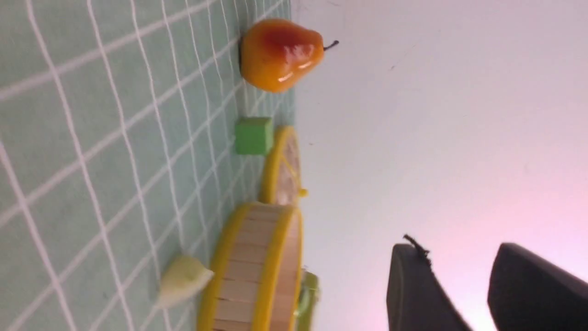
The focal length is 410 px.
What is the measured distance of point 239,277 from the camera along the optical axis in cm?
40.2

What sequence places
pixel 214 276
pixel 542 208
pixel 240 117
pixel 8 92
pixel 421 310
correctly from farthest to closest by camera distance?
pixel 542 208 > pixel 240 117 > pixel 214 276 > pixel 8 92 > pixel 421 310

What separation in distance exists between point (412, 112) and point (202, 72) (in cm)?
51.6

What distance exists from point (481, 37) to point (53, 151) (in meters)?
0.694

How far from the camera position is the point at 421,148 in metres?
0.801

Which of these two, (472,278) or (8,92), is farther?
(472,278)

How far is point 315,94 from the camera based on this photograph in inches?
31.00

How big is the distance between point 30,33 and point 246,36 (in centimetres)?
28.7

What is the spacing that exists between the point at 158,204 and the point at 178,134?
56mm

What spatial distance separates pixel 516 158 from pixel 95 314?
2.502 feet

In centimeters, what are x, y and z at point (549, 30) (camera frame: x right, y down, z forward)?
(41.1, -22.8, 67.7)

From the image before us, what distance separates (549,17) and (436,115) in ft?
0.755

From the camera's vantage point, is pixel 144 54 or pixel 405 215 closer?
pixel 144 54

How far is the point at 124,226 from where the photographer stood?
0.827 feet

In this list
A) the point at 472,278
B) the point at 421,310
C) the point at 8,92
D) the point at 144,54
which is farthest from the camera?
the point at 472,278

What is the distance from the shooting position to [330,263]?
0.961m

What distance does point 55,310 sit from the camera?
198mm

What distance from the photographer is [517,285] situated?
0.332 ft

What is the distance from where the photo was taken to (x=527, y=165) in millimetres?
782

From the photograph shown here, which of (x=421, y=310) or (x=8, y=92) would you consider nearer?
(x=421, y=310)

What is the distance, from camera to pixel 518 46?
2.280ft

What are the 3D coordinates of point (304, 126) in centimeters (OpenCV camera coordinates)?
(1.6, -8.8, 82.0)

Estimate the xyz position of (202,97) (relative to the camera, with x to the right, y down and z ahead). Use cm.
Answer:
(-8.1, -6.3, 35.7)
